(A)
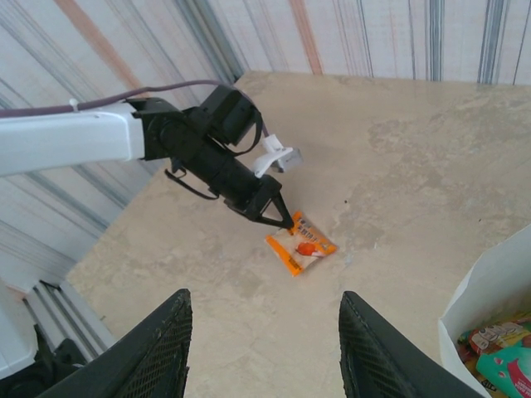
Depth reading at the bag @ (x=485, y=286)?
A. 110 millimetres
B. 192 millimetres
B
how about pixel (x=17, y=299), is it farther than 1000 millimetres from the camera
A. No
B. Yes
A
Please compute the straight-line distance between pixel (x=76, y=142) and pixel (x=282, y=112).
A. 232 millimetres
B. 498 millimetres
B
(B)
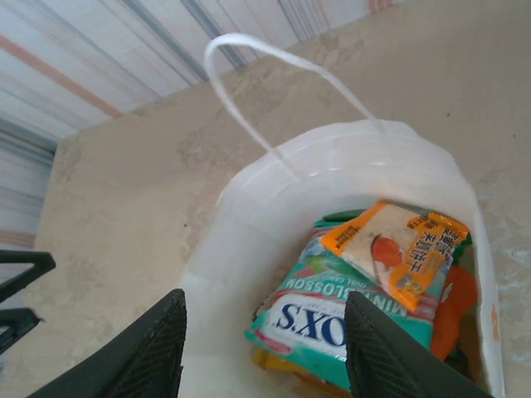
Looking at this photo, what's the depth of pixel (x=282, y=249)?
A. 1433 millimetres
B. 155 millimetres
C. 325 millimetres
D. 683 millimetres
C
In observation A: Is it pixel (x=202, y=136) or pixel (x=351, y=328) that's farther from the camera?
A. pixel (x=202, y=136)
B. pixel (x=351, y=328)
A
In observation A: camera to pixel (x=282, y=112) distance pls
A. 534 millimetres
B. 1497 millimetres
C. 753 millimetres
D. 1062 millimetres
C
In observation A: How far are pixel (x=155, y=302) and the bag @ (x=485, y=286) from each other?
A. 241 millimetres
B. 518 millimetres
B
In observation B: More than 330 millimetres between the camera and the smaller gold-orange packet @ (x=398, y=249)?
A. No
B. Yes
A
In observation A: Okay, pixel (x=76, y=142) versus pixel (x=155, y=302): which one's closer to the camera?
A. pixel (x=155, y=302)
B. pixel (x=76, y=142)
B
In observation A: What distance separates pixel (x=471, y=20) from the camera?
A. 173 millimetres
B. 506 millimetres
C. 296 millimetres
B
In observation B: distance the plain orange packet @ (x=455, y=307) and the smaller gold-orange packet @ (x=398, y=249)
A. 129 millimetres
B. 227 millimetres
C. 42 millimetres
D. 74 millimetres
D
